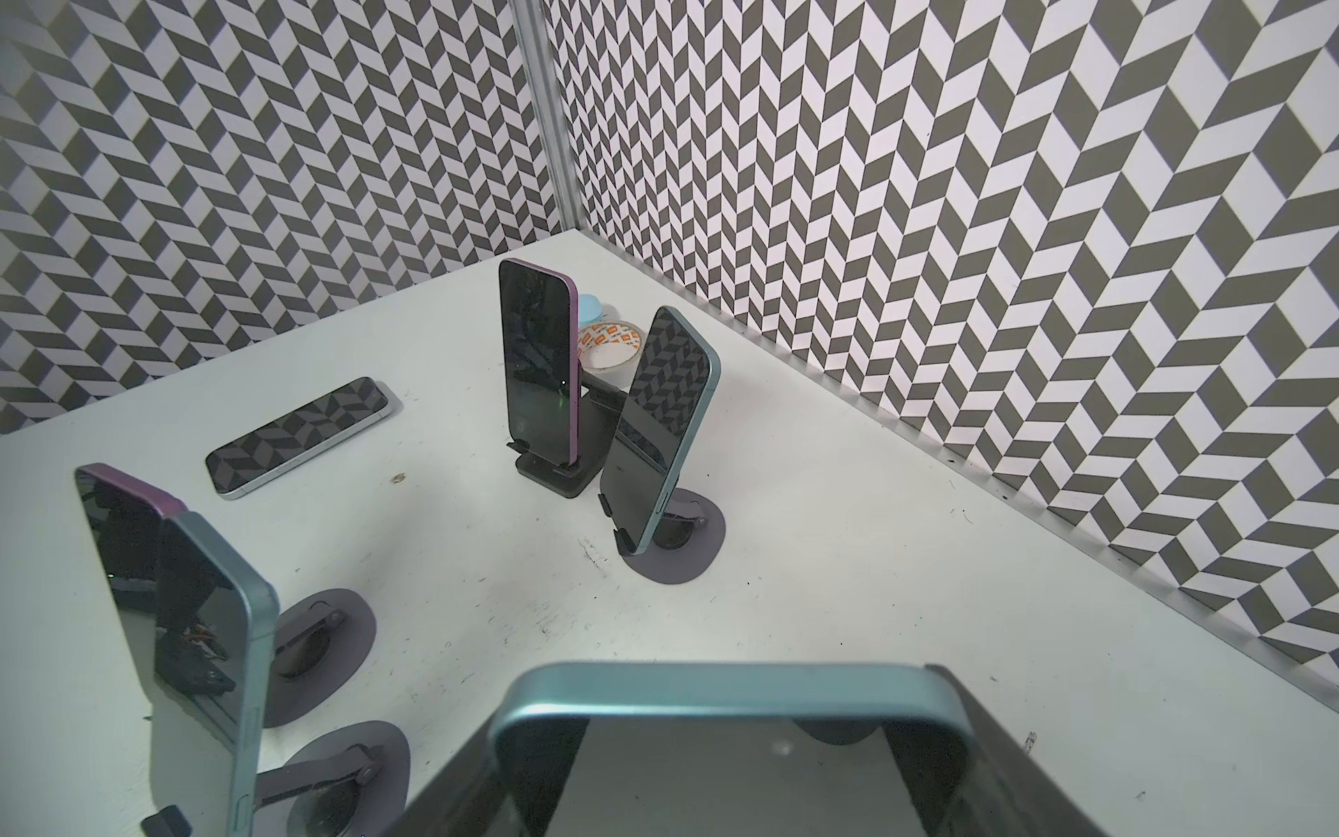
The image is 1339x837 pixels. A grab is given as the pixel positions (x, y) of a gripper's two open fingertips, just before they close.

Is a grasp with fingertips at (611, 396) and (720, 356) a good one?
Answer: Yes

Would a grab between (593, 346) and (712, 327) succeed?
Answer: No

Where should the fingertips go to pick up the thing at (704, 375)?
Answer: [[598, 382], [726, 361]]

